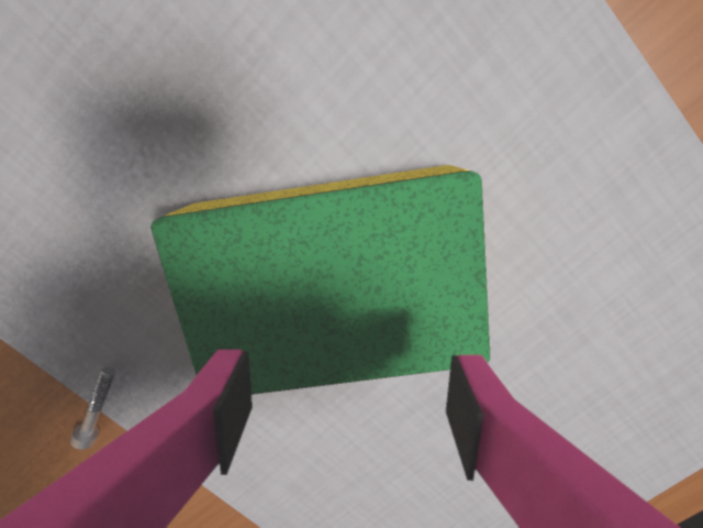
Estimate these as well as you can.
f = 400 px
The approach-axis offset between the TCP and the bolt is 6.1 cm.
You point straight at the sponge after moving 0.6 cm left and 1.7 cm up.
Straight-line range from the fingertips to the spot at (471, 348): 5.8 cm.
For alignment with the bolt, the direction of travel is left.
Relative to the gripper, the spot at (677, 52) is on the right.
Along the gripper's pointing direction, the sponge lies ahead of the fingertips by 3.6 cm.
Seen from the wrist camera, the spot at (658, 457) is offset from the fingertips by 15.9 cm right.
